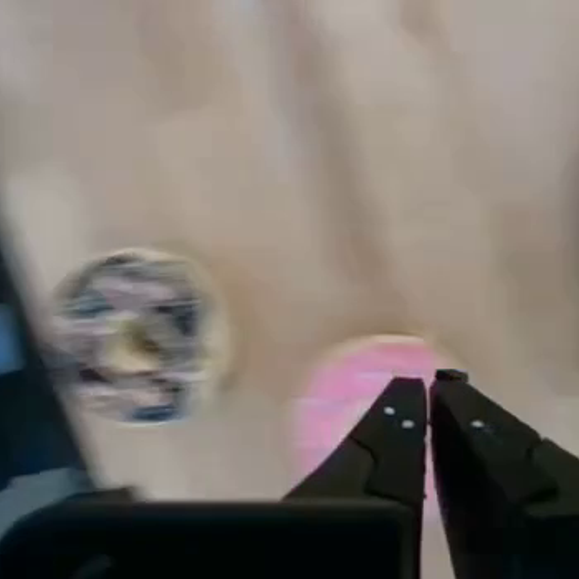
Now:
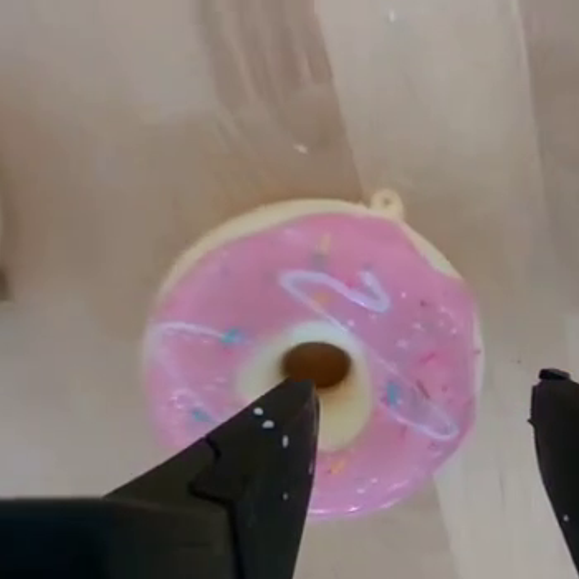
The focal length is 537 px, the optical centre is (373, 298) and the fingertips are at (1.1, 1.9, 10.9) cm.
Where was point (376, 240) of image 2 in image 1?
[417, 353]
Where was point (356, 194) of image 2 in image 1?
[408, 331]
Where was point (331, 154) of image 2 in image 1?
[394, 310]
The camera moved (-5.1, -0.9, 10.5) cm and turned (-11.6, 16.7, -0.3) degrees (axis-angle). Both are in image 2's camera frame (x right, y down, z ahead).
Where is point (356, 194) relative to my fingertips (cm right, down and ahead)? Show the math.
In image 1: (408, 331)
Lens distortion: small
With the camera's turn undone = (408, 331) rotated by (11.6, -16.7, 0.3) degrees = (248, 220)
Shift in x = 248 − 356 = -108 px
Pixels from centre = 248 − 373 = -125 px
Depth = (focal length × move right − pixels from centre × move ahead) ÷ shift = (537 × (-5.1) − (-125) × 10.5) ÷ (-108) = (-2738.7 − (-1312.5)) ÷ (-108) = -1426.2 ÷ (-108) = 13.2 cm
Right of the camera = (x − centre x) × depth ÷ focal length = (356 − 373) × 13.2 ÷ 537 = -0.4 cm
Down from the camera = (y − centre y) × depth ÷ focal length = (194 − 298) × 13.2 ÷ 537 = -2.6 cm
Offset = (right, down, depth) − fingertips = (-0.4, -2.6, 13.2) − (1.1, 1.9, 10.9) = (-1.5, -4.5, 2.3) cm
Would closing now pinch that exact spot? no
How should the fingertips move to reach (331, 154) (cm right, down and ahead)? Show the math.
In image 1: (394, 310)
Lens distortion: small
With the camera's turn undone = (394, 310) rotated by (11.6, -16.7, 0.3) degrees = (233, 198)
Shift in x = 233 − 331 = -98 px
Pixels from centre = 233 − 373 = -140 px
Depth = (focal length × move right − pixels from centre × move ahead) ÷ shift = (537 × (-5.1) − (-140) × 10.5) ÷ (-98) = (-2738.7 − (-1470)) ÷ (-98) = -1268.7 ÷ (-98) = 12.9 cm
Right of the camera = (x − centre x) × depth ÷ focal length = (331 − 373) × 12.9 ÷ 537 = -1.0 cm
Down from the camera = (y − centre y) × depth ÷ focal length = (154 − 298) × 12.9 ÷ 537 = -3.5 cm
Offset = (right, down, depth) − fingertips = (-1.0, -3.5, 12.9) − (1.1, 1.9, 10.9) = (-2.1, -5.4, 2.0) cm
Would closing now pinch that exact spot? no
